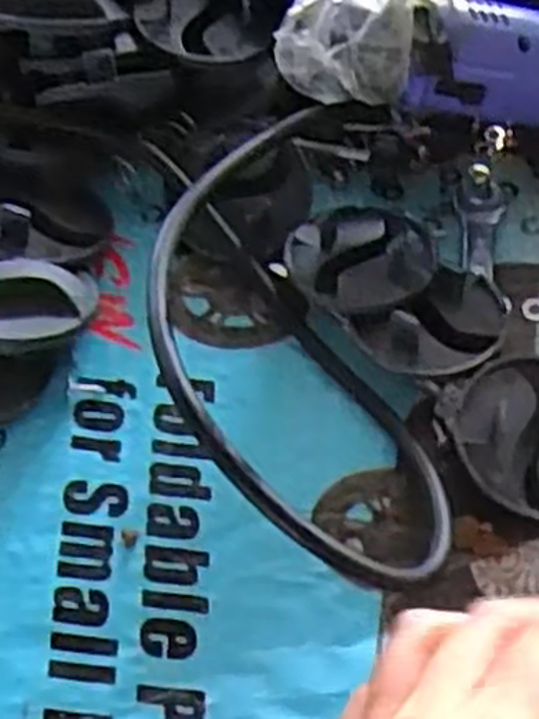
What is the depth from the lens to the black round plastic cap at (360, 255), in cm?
38.3
